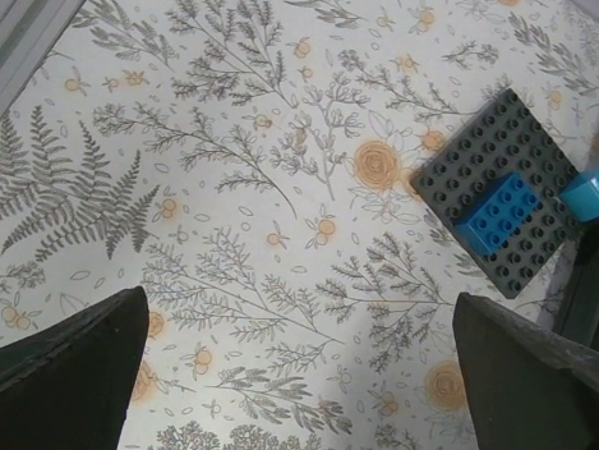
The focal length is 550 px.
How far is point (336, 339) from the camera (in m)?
0.411
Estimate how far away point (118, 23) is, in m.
0.393
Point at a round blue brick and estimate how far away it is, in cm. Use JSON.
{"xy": [593, 192], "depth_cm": 44.9}
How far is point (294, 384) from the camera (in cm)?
39.9
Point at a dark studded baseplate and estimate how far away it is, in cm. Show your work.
Position in the image: (510, 162)
Edges: (457, 132), (556, 250)
Size in pixels = √((556 - 457)² + (250 - 132)²) = 154 px
Real size ≈ 13.0 cm
Distance from the camera = focal length × real size / size in pixels = 550 × 13.0 / 154 = 46.4 cm
